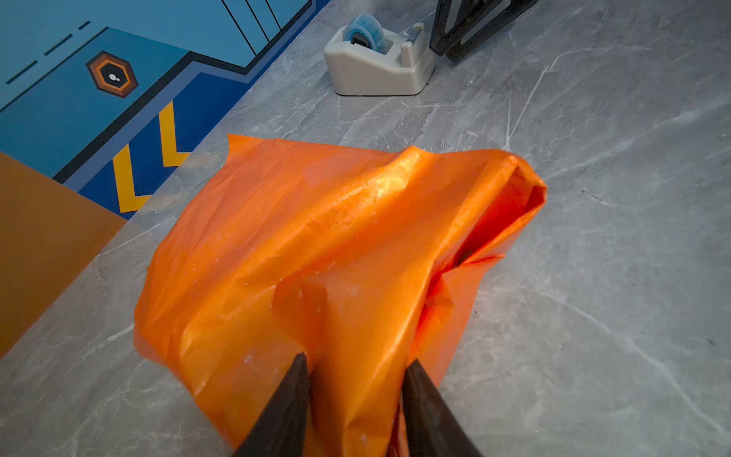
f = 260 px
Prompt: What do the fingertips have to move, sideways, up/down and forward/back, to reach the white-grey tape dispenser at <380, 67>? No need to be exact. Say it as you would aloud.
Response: Right: twenty-nine millimetres, up: one hundred five millimetres and forward: two hundred forty-seven millimetres

